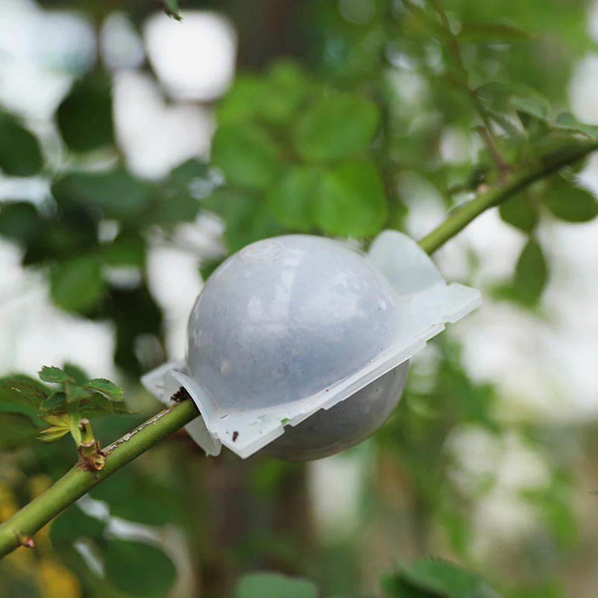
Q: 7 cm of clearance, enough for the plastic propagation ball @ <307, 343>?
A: Yes.
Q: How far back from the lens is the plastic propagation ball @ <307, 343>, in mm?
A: 245 mm.
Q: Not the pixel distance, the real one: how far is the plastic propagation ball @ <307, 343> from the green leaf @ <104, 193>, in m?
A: 0.157 m.
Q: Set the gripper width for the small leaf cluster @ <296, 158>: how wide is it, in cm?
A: 7.0 cm.
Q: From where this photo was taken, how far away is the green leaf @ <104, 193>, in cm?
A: 37.3 cm.
